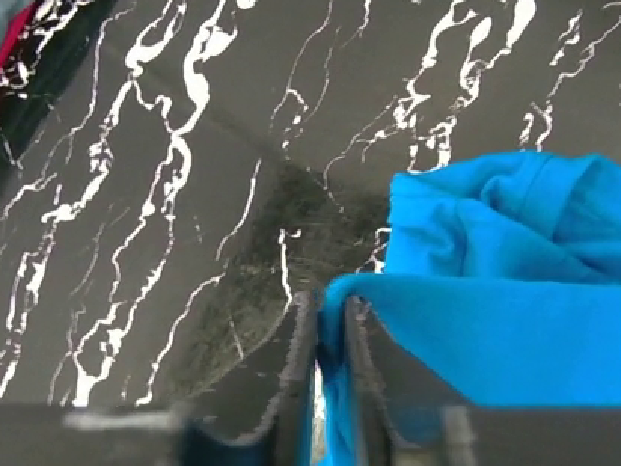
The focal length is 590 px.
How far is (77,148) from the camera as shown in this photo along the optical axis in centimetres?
34.4

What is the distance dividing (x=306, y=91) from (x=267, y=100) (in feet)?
0.07

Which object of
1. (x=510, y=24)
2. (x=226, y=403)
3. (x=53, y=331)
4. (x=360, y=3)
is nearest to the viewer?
(x=226, y=403)

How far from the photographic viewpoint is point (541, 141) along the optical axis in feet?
0.82

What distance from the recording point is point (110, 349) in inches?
12.21

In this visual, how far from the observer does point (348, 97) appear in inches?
11.32

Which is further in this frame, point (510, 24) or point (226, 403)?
point (510, 24)

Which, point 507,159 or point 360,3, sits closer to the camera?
point 507,159

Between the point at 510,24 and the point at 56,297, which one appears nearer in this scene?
the point at 510,24

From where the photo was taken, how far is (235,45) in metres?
0.32

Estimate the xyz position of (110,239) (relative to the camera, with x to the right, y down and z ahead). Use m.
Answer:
(-0.108, 0.003, 0.323)

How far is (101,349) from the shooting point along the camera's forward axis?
0.31m

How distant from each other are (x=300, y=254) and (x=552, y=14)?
0.16 metres

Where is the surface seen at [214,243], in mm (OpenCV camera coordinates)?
(-48, 5, 299)

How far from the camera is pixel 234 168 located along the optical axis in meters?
0.30

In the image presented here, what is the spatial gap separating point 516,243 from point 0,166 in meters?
0.30

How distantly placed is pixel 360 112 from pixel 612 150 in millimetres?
113

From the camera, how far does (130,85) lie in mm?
339

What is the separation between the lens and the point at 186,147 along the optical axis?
1.039ft

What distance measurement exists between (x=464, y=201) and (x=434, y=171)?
0.108ft

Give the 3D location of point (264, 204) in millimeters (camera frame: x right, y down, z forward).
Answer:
(-22, -14, 294)

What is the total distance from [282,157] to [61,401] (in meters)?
0.17

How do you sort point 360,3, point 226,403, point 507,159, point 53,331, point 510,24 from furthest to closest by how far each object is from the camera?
point 53,331 → point 360,3 → point 510,24 → point 507,159 → point 226,403
